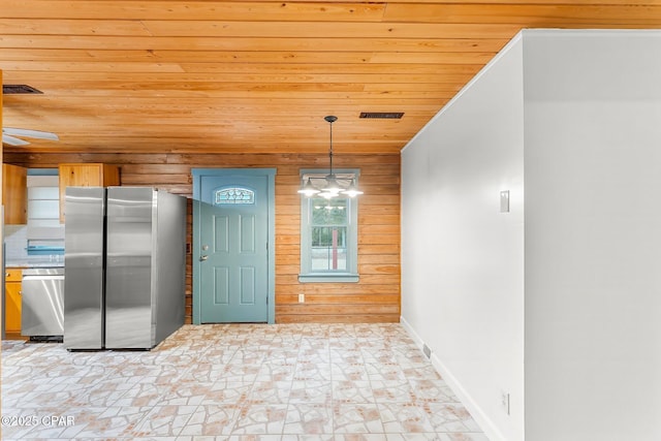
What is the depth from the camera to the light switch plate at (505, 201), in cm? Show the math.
Edges: (504, 190), (504, 212)
Physical span across the view: about 13.1 cm
Span in the image = 212 - 190 = 22 px
Focal length: about 360 px
Depth = focal length * physical span / span in the image = 360 * 13.1 / 22 = 214.4 cm
